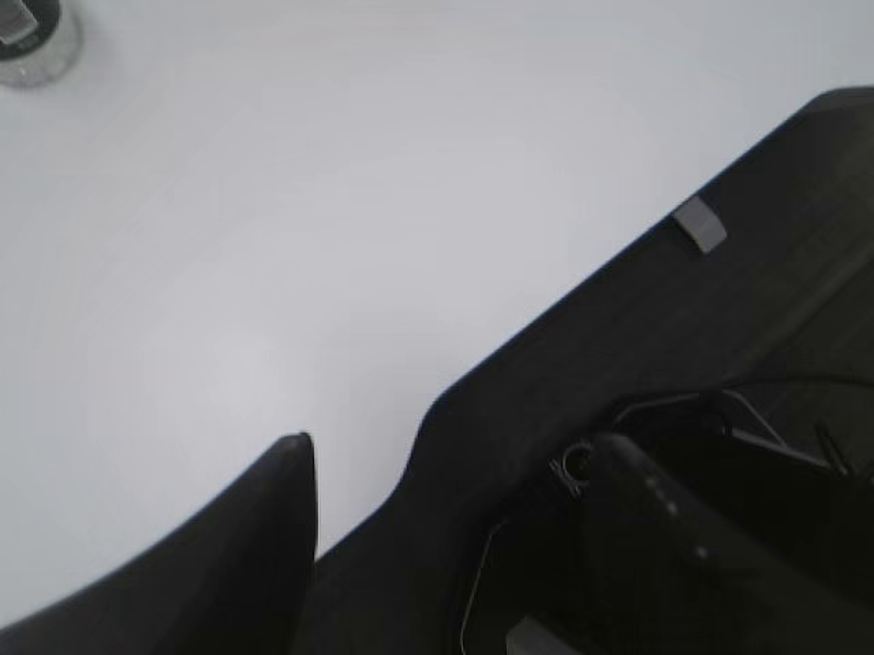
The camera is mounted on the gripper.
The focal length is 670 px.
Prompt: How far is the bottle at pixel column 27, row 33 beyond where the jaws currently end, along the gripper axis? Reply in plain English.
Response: The approach-axis offset between the TCP and the bottle at pixel column 27, row 33 is 26.6 cm.

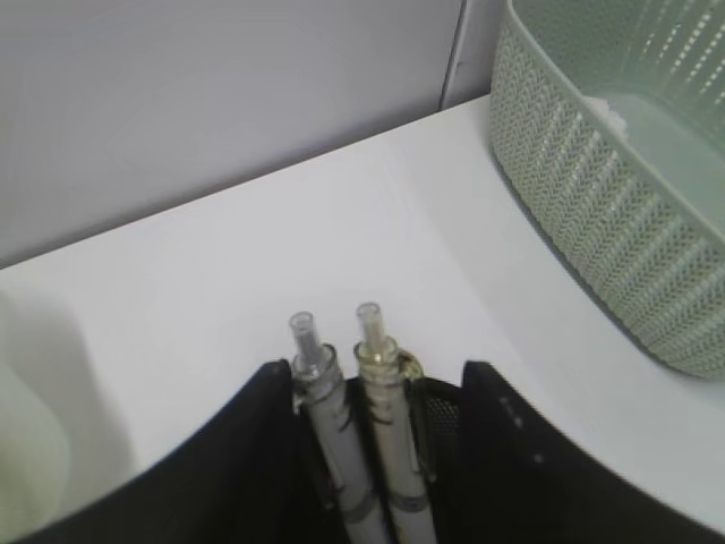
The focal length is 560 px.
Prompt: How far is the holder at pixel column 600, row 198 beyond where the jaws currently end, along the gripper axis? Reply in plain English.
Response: The approach-axis offset between the TCP and the holder at pixel column 600, row 198 is 12.2 cm.

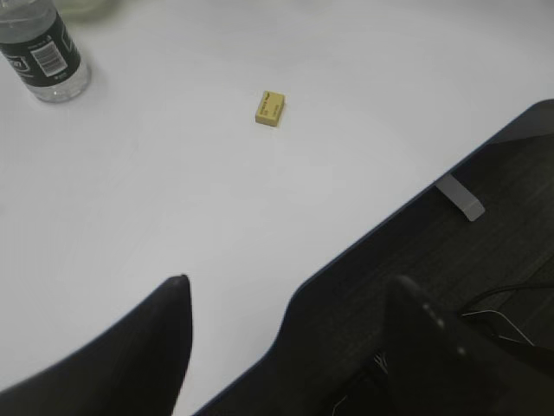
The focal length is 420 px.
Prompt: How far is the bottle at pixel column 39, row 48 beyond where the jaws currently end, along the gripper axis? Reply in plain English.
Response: The approach-axis offset between the TCP and the bottle at pixel column 39, row 48 is 26.4 cm.

